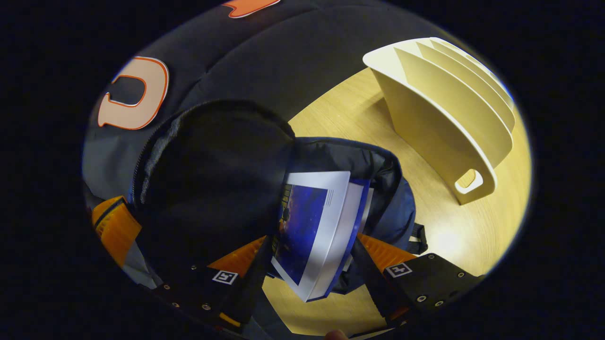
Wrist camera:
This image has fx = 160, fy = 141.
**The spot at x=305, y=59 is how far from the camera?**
260 mm

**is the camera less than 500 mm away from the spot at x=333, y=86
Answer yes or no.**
yes

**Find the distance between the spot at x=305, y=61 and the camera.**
264 mm

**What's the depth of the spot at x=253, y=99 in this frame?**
259 mm

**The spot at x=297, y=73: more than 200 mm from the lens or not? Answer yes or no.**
yes

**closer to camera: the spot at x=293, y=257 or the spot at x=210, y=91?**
the spot at x=293, y=257

